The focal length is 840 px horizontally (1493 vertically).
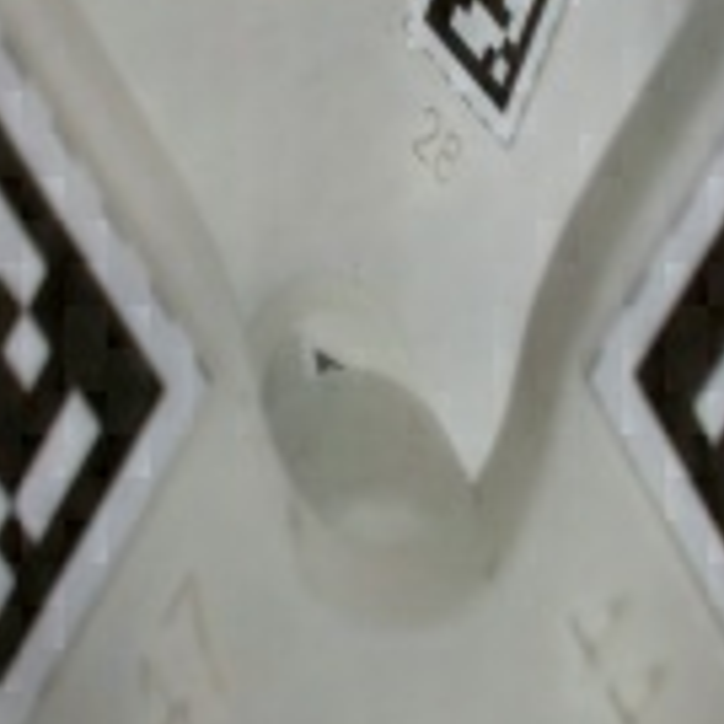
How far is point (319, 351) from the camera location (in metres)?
0.167

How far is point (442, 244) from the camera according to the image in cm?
17.5

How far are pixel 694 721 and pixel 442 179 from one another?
117mm

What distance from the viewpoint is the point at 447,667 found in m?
0.062

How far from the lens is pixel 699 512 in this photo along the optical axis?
2.37 inches

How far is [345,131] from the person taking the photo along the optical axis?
0.171 metres

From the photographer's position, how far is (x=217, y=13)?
16.6 cm

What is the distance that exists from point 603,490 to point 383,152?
117mm

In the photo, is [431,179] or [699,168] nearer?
[699,168]

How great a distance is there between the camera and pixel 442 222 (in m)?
0.175

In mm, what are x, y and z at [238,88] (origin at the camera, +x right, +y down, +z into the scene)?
(-24, -30, 167)

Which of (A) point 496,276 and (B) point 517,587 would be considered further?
(A) point 496,276

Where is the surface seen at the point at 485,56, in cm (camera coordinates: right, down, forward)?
(2.5, -3.4, 17.3)

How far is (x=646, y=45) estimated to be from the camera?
0.575 feet

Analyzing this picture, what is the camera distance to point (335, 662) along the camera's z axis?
0.200ft

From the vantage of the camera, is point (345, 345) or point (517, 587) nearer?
point (517, 587)

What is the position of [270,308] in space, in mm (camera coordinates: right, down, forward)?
(-18, -6, 170)

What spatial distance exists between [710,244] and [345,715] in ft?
0.102

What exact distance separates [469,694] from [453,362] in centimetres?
11.7

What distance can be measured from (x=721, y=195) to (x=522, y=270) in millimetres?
122

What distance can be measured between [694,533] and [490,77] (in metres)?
0.119
